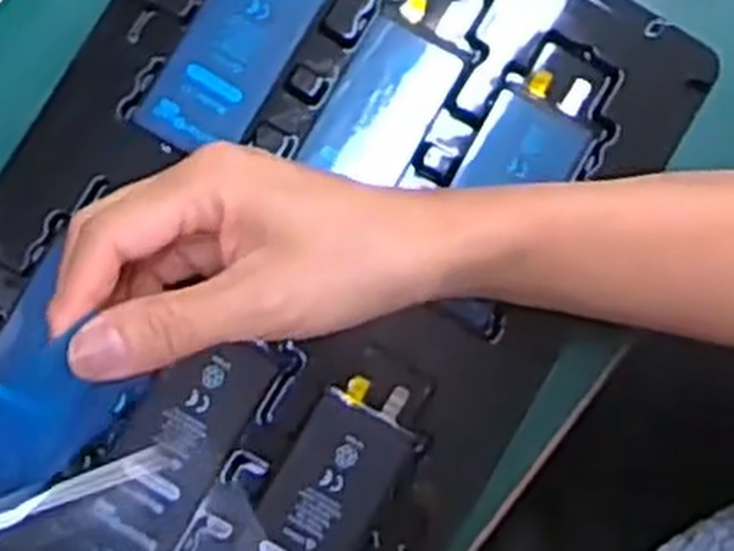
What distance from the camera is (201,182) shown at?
326mm

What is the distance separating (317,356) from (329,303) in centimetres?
10.4

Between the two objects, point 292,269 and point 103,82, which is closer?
point 292,269

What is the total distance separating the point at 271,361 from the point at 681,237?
0.17m

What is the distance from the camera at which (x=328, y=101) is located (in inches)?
17.19

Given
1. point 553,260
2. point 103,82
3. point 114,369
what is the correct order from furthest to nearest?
point 103,82 → point 553,260 → point 114,369

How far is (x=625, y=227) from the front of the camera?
1.256 ft

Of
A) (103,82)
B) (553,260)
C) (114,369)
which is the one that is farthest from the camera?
(103,82)

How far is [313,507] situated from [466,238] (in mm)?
140

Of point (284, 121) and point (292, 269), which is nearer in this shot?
point (292, 269)

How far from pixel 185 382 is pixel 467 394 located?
0.372 feet

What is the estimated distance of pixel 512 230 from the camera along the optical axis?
361 mm

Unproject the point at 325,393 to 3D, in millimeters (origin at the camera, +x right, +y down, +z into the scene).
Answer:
(-17, 47, 433)

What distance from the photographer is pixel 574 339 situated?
0.44 meters

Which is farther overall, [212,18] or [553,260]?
[212,18]

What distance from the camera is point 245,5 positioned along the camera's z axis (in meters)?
0.43

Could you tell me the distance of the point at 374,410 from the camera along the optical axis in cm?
43.4

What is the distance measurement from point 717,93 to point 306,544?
25.8 centimetres

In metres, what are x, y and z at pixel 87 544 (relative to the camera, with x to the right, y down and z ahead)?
(-0.104, 0.100, 0.402)

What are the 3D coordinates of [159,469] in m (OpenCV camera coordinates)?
(-0.081, 0.075, 0.420)

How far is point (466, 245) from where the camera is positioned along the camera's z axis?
1.155ft

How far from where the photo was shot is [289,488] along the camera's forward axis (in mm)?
429

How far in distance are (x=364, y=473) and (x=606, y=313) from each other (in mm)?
117
